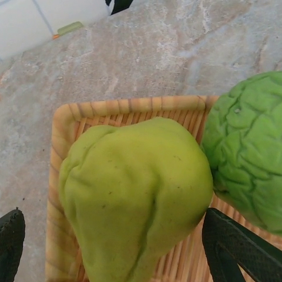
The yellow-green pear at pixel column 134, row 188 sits 2.8 centimetres from the gripper's fingertips.
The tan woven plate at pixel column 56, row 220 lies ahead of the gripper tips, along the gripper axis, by 2.1 centimetres.
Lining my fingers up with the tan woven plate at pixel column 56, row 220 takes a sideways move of 3.1 centimetres to the left.
